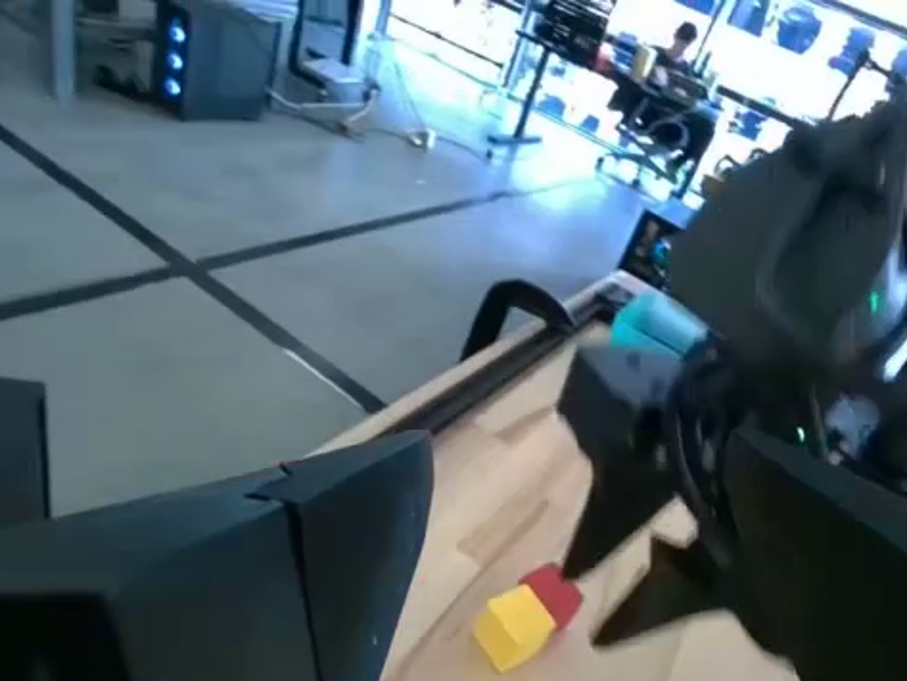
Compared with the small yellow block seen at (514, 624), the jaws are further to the right in the image.
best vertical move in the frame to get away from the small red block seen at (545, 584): up
